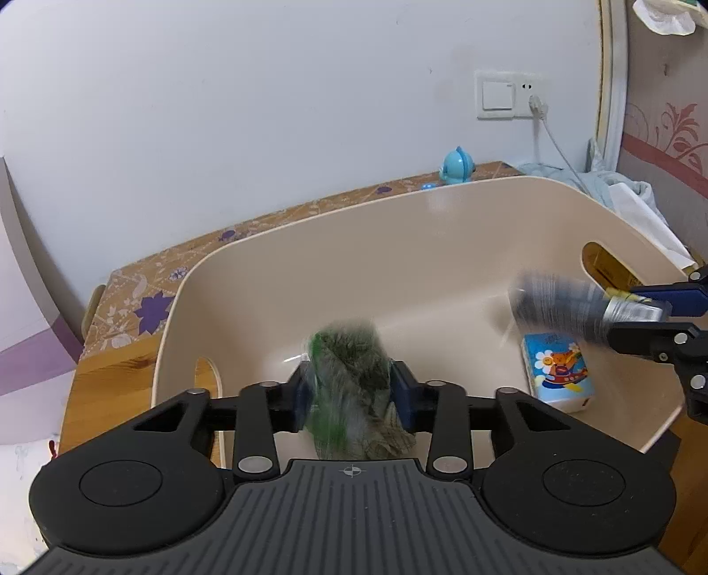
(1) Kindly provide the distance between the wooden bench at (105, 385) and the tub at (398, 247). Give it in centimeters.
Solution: approximately 33.9 cm
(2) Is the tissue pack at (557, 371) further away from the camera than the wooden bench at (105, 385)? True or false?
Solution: false
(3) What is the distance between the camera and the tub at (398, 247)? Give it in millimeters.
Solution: approximately 247 mm
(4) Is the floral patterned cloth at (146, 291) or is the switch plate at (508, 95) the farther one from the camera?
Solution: the switch plate
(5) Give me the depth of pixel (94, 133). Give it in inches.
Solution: approximately 12.8 in
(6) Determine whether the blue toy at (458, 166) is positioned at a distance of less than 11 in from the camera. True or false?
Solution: false
